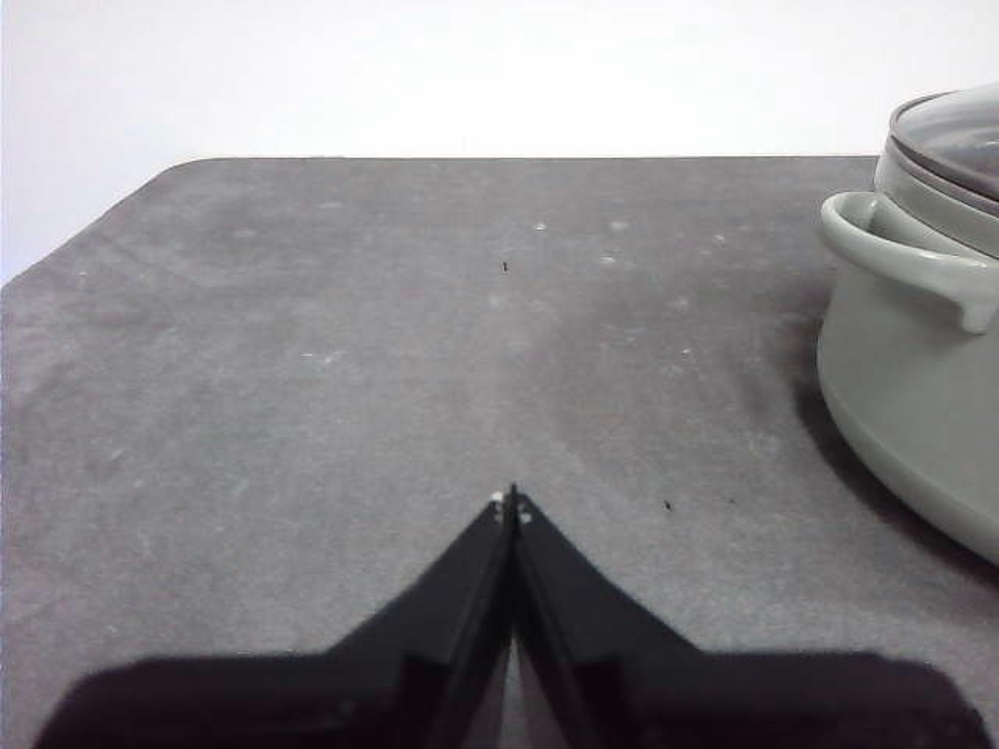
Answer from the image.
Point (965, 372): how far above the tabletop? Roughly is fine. approx. 8 cm
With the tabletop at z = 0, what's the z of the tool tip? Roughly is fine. approx. 12 cm
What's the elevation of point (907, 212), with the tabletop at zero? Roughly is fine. approx. 12 cm
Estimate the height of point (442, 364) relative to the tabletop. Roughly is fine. approx. 0 cm
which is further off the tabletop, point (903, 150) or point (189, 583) point (903, 150)
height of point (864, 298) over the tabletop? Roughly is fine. approx. 8 cm
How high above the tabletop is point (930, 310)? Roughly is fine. approx. 10 cm
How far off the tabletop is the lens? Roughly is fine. approx. 21 cm
